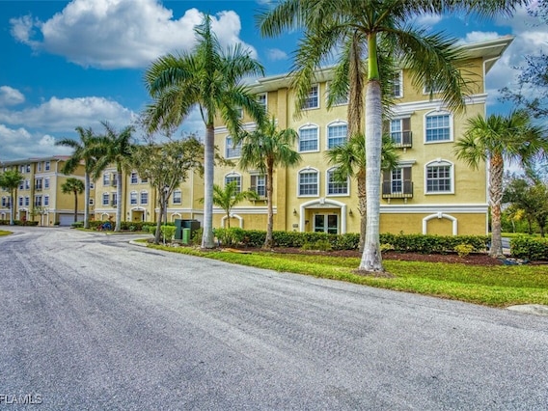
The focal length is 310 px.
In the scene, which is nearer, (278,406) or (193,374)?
(278,406)

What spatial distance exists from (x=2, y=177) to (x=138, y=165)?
4299 centimetres

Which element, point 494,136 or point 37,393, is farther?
point 494,136

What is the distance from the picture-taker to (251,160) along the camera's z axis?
17365 mm

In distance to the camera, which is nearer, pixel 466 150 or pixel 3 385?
pixel 3 385

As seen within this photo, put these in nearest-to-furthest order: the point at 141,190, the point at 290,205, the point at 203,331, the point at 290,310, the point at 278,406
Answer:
the point at 278,406 → the point at 203,331 → the point at 290,310 → the point at 290,205 → the point at 141,190

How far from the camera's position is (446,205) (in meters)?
18.4

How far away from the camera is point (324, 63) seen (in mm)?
10345

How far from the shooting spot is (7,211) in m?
59.8

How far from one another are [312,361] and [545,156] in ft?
45.1

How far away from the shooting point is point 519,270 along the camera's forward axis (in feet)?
35.7

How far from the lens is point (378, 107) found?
9079mm

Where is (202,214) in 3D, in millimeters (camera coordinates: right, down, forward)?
(-8539, 1086, 37913)

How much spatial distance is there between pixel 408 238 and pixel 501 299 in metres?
9.93

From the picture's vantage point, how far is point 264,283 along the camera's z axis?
25.8ft

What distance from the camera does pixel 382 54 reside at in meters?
11.0

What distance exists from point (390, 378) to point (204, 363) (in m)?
2.01

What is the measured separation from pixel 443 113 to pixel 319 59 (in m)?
12.8

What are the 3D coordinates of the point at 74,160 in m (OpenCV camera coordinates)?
(-22.75, -5.14, 36.84)

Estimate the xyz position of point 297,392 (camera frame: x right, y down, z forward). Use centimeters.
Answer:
(23, 177, 298)

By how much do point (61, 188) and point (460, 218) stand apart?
5743cm

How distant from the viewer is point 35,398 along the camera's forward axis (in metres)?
2.93

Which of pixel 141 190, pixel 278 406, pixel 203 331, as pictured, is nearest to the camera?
pixel 278 406
